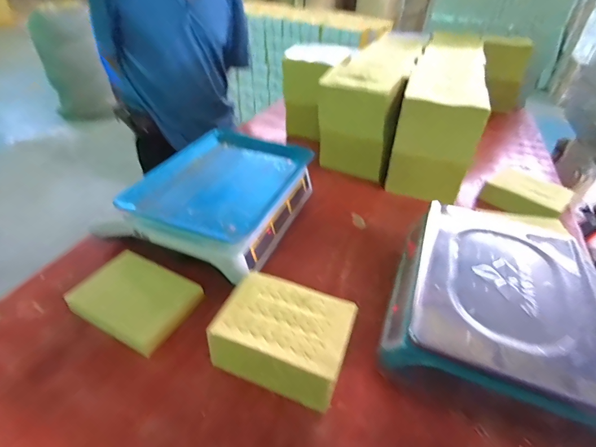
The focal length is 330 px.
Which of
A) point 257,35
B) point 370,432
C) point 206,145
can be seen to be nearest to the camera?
point 370,432

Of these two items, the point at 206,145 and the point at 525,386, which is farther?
the point at 206,145

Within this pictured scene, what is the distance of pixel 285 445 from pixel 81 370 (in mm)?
282

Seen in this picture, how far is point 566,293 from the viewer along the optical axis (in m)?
0.442

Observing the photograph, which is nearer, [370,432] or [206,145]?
[370,432]

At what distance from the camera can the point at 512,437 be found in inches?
15.71

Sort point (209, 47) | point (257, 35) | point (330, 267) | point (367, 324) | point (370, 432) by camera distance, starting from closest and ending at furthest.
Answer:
1. point (370, 432)
2. point (367, 324)
3. point (330, 267)
4. point (209, 47)
5. point (257, 35)

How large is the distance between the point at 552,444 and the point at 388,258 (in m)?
0.332

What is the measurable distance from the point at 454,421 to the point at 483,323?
0.411 ft

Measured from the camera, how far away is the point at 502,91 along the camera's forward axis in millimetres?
1153

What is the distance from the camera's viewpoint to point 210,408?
40.9 cm

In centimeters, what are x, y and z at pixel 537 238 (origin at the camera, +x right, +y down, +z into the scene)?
(37.8, 2.4, 52.8)

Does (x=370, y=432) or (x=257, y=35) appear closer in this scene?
(x=370, y=432)

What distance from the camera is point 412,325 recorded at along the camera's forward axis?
1.293 feet

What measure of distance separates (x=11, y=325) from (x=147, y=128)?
76.6 cm

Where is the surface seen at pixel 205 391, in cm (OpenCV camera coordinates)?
(-11.8, 21.4, 42.7)

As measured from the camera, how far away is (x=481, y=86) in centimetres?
72.0

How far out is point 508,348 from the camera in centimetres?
37.8

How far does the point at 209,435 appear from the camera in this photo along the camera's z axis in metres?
0.384

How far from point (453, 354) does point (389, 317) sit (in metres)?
0.113

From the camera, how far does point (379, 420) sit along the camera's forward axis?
0.407m

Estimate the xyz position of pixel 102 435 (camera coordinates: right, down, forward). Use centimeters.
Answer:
(-21.7, 23.5, 37.2)

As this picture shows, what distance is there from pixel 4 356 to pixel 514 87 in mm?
1453
